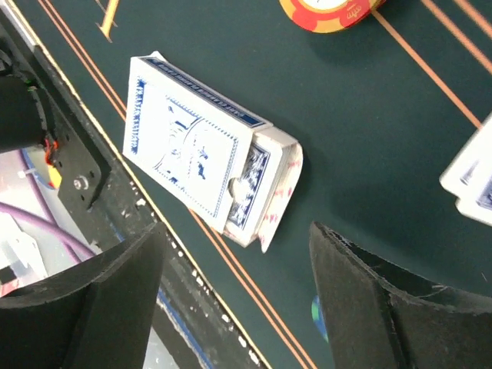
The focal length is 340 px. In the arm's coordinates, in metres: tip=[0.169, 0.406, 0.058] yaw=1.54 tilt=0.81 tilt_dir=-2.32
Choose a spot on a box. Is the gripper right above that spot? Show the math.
Box: at (214, 153)
Where the gripper would land: (274, 223)
Gap right in the picture ≈ -0.030 m
Gap up in the picture ≈ 0.035 m
Picture right, in the arm's axes = (cos(yaw), sin(yaw)) = (cos(1.54), sin(1.54)) = (0.031, 1.000)
Picture up, in the arm's axes = (-sin(yaw), cos(yaw)) = (-1.000, 0.031)
Move = gap right × picture right + gap up × picture up = -0.030 × (0.031, 1.000) + 0.035 × (-1.000, 0.031) = (-0.036, -0.029) m
Goal = tip + move = (0.169, 0.406) + (-0.036, -0.029) = (0.133, 0.377) m
Distance to move = √((-0.036)² + (-0.029)²) = 0.046 m
Lined up (within 0.02 m)? 0.046 ≥ 0.02, so no
